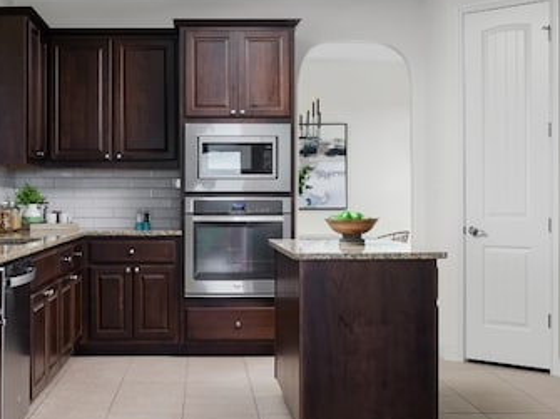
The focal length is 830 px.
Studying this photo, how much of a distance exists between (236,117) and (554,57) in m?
2.12

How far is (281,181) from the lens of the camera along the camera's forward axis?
599cm

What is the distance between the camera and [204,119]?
5.91 m

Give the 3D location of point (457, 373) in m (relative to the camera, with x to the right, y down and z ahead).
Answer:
(1.13, 1.05, 5.50)

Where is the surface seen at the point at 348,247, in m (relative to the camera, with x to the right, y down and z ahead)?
(0.31, 0.18, 3.90)

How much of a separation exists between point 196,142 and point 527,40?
2311mm

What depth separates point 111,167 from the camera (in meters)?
6.26

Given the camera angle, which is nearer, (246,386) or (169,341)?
(246,386)

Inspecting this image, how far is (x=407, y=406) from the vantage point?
12.2ft

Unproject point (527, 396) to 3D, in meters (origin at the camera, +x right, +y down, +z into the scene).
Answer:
(1.39, 1.06, 4.88)

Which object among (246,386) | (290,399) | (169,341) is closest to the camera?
(290,399)

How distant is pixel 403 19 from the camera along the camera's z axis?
21.5ft

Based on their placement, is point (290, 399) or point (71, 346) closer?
point (290, 399)

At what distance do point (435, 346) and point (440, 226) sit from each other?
2.42 meters

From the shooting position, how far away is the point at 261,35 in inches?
234

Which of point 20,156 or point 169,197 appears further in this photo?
point 169,197

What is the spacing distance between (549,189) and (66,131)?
11.0ft

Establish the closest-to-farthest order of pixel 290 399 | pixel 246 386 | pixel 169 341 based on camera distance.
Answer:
1. pixel 290 399
2. pixel 246 386
3. pixel 169 341

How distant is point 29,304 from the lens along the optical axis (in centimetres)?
397

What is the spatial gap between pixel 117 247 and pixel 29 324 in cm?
187

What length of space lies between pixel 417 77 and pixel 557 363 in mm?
2339

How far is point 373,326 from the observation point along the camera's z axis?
3712mm

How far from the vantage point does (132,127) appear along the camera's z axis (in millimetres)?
6079
